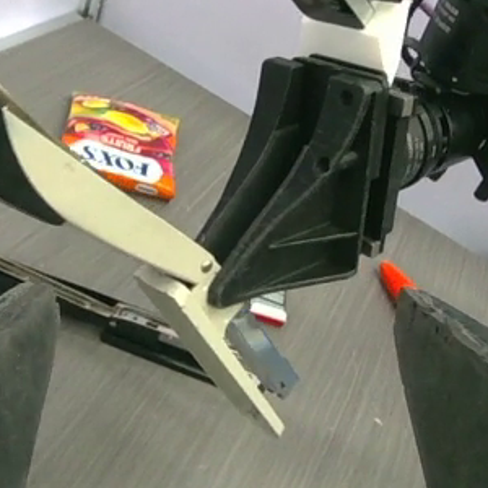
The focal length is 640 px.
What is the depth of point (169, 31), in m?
0.955
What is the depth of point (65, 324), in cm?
55.3
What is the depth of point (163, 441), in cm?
50.5
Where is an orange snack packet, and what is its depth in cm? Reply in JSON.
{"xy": [127, 140], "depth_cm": 71.7}
